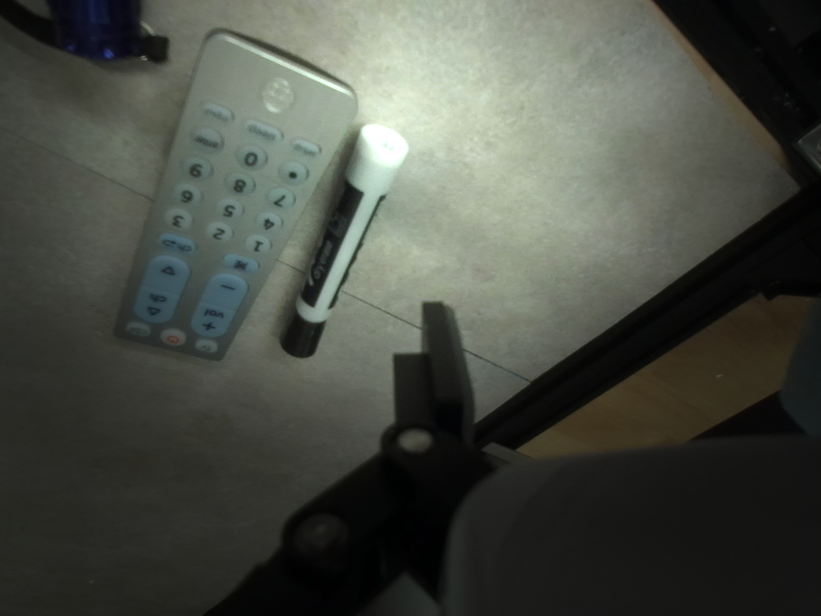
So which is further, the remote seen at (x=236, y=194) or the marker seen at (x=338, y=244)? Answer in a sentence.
Comparing the marker seen at (x=338, y=244) and the remote seen at (x=236, y=194), the more distant object is the marker.
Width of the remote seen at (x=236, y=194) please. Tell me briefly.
In reality, the remote seen at (x=236, y=194) is 1.9 inches wide.
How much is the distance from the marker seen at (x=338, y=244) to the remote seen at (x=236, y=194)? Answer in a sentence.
The marker seen at (x=338, y=244) and the remote seen at (x=236, y=194) sit about 1.9 inches from each other.
